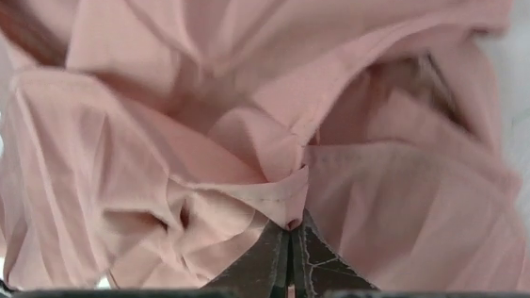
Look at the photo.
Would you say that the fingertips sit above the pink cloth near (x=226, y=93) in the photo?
no

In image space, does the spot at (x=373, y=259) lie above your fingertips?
no

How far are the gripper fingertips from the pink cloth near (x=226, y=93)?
5.1 centimetres

